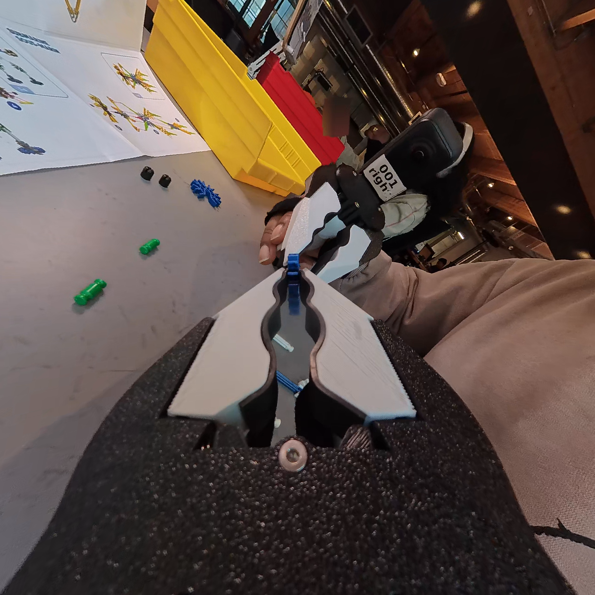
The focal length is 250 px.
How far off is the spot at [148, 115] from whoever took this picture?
about 0.317 m

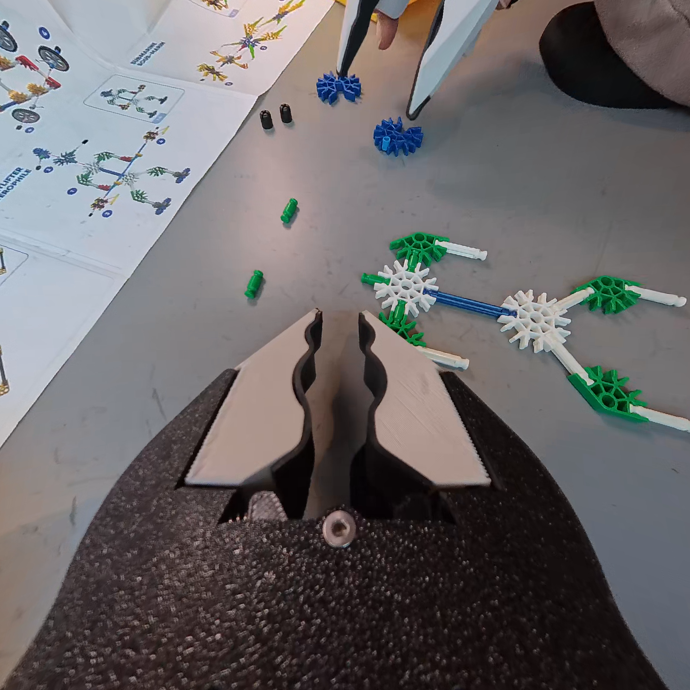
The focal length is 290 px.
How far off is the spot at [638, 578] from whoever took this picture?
about 0.126 m

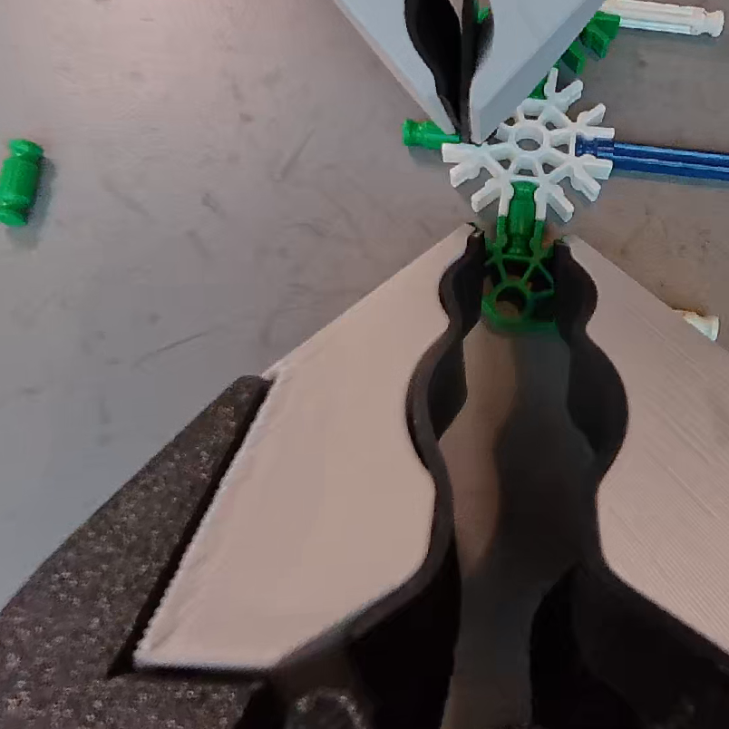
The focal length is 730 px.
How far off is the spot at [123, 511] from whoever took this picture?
about 0.087 m

